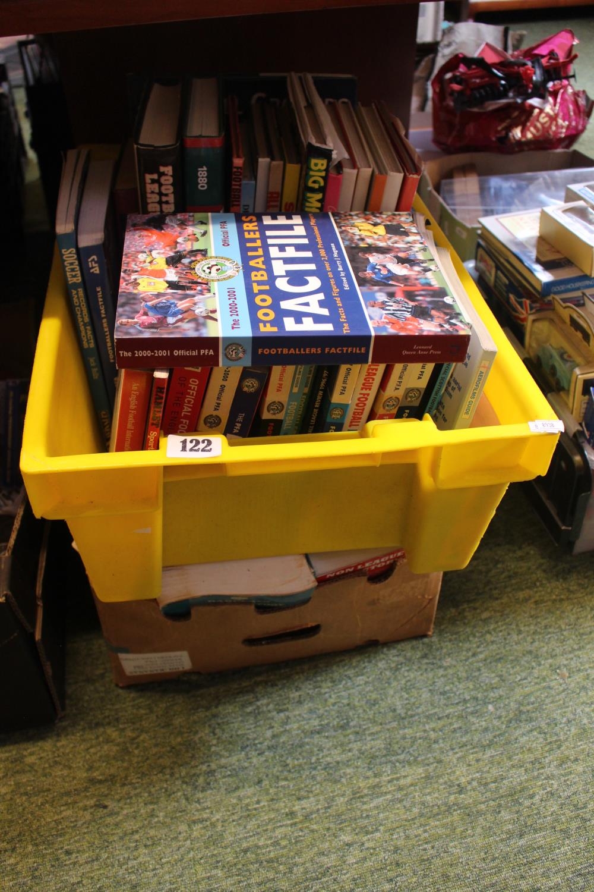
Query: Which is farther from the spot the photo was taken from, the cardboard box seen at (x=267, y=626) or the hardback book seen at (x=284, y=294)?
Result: cardboard box
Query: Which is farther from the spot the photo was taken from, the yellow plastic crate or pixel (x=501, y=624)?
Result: pixel (x=501, y=624)
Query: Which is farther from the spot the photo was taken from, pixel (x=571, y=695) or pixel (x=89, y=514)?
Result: pixel (x=571, y=695)
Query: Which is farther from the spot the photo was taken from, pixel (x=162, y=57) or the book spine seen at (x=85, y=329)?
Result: pixel (x=162, y=57)
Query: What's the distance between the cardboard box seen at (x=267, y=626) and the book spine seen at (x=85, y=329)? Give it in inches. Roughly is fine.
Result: 11
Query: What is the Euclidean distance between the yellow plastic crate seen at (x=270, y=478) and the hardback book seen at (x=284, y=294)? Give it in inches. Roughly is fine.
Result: 5
